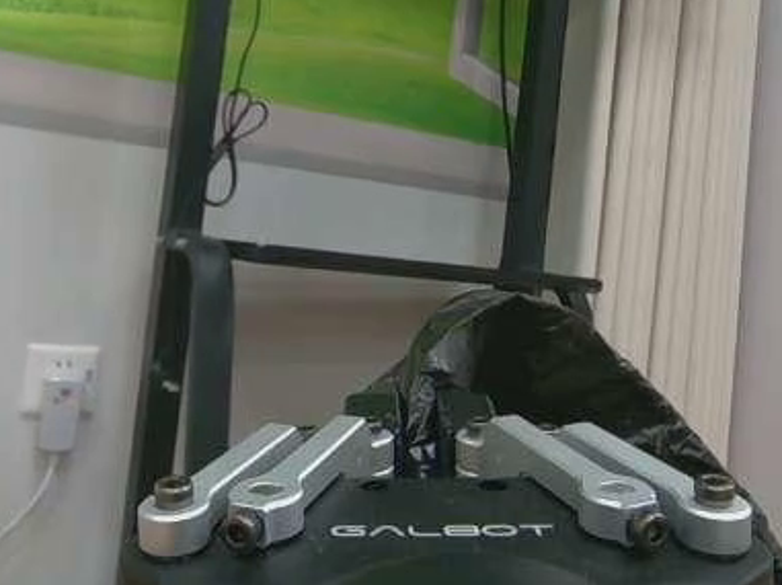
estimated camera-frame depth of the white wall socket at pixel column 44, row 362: 97.6 cm
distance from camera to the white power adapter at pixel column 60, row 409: 95.9 cm
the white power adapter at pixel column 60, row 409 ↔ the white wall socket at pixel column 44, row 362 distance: 6.2 cm
